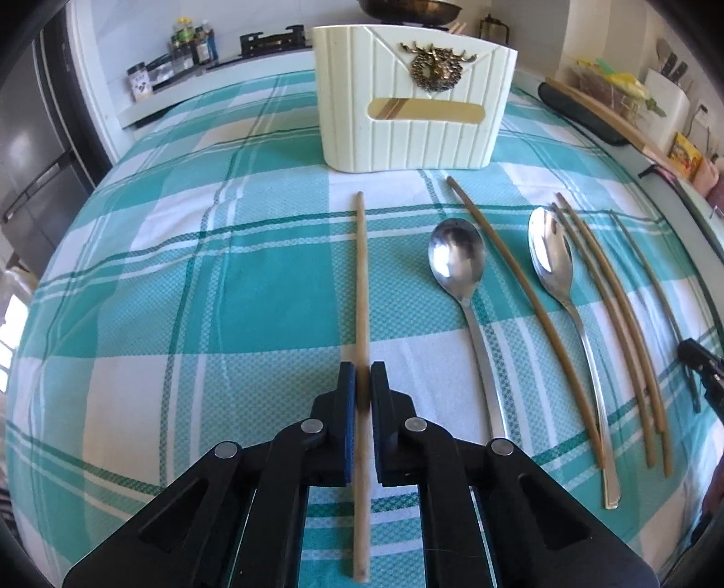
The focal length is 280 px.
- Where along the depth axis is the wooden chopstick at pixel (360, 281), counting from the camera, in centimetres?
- It's about 15 centimetres away.
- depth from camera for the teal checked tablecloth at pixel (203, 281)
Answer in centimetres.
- Somewhere near 16 centimetres.
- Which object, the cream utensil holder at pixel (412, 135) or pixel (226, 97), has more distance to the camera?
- I think pixel (226, 97).
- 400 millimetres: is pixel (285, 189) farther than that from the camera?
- No.
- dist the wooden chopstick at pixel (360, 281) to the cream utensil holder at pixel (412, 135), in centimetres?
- Somewhere around 13 centimetres.
